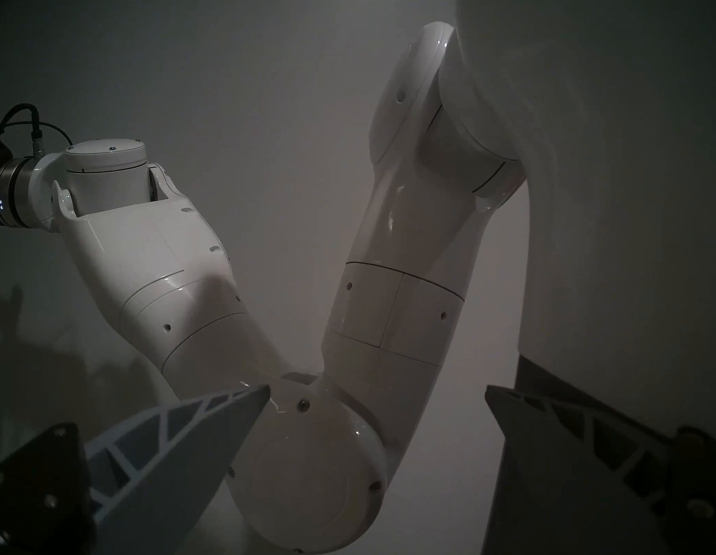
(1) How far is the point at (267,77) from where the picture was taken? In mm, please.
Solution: 515 millimeters
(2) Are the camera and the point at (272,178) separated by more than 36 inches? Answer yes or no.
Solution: no
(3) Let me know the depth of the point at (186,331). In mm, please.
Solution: 228 millimeters
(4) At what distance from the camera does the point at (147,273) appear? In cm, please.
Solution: 23.3 centimeters
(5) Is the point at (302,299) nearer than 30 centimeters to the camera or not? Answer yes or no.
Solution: no
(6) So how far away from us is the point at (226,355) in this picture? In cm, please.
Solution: 22.4 centimeters
